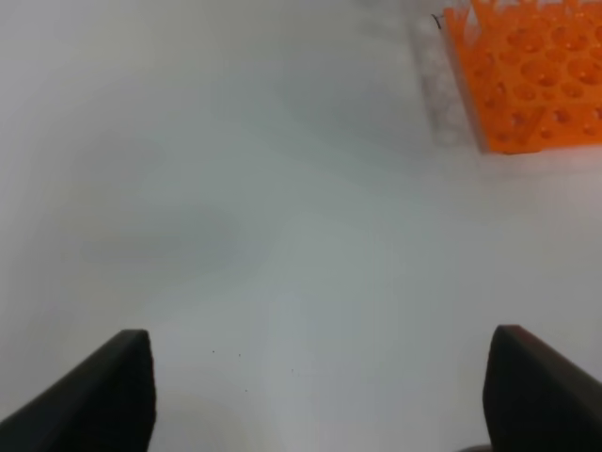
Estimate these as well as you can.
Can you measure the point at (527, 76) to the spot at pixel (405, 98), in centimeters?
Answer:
approximately 9.5 cm
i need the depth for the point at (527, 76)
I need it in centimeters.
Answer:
approximately 44.9 cm
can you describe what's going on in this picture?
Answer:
it's a view over a mostly bare, pale grey surface with a few tiny dark marks on it. a bright orange object with rows of round holes or dimples is partly in view at the top right. dark, blurry shapes that look like gripper fingers poke in at the bottom corners.
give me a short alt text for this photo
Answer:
a gripper's view of a plain pale surface with part of an orange, hole-patterned object in the corner.
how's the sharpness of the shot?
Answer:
a bit soft and blurry
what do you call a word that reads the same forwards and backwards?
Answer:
it's called a palindrome, like 'level'.
